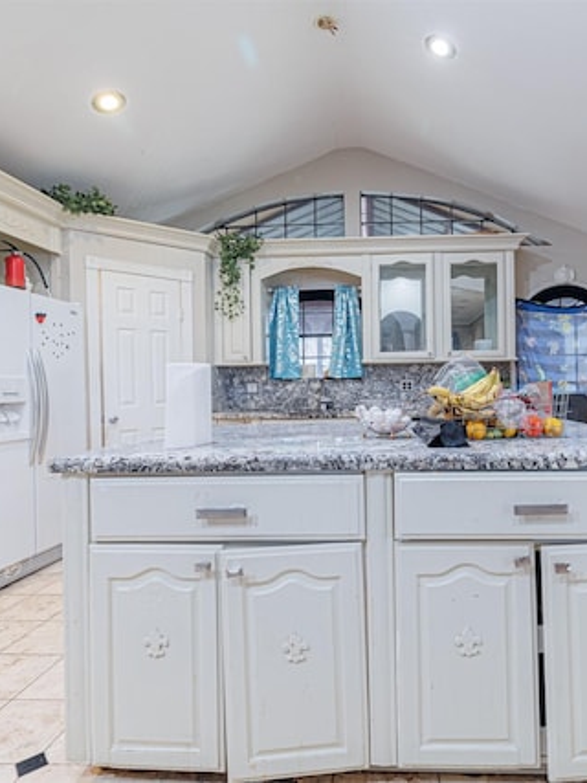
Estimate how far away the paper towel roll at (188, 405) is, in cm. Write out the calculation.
Opposite edges: (188, 362), (188, 448)
True size: about 24.0 cm
Size in the image = 448 - 362 = 86 px
Focal length: about 550 px
Depth = focal length * true size / size in the image = 550 * 24.0 / 86 = 153.5 cm
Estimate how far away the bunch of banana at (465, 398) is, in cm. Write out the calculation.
Opposite edges: (428, 410), (502, 389)
True size: about 22.8 cm
Size in the image = sqrt((502 - 428)^2 + (410 - 389)^2) = 77 px
Depth = focal length * true size / size in the image = 550 * 22.8 / 77 = 162.9 cm
